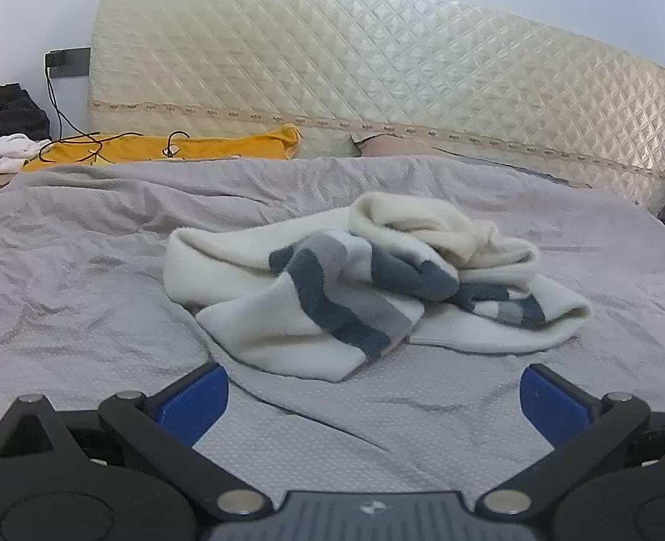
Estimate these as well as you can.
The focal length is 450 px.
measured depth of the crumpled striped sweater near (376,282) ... 48.6cm
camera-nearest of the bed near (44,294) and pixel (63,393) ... pixel (63,393)
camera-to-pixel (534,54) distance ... 105.2cm
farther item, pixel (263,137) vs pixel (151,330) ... pixel (263,137)
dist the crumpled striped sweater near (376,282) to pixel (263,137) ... 70.0cm
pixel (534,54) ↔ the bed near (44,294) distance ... 124.7cm
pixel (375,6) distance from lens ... 101.4cm
